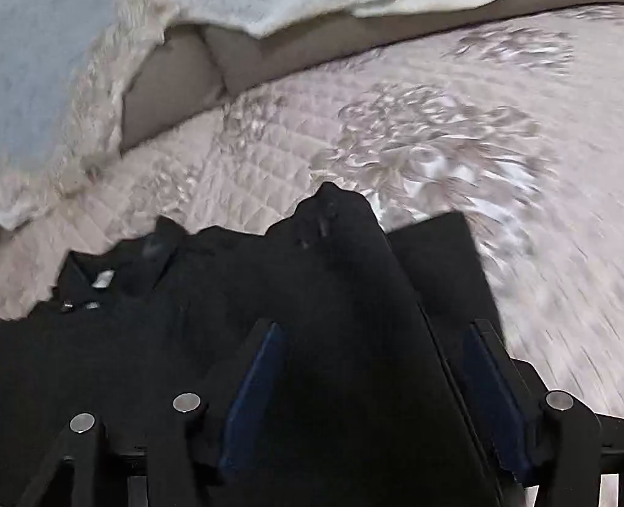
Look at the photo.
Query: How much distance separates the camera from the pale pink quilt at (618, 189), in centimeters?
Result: 19.2 centimeters
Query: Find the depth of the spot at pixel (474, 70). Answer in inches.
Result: 13.4 inches
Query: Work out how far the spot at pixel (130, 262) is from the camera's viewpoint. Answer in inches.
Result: 13.9 inches
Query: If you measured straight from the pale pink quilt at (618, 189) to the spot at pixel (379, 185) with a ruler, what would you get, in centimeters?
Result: 18.2 centimeters
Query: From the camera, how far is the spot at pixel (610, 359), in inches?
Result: 5.7 inches
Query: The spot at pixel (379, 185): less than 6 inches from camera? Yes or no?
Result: no
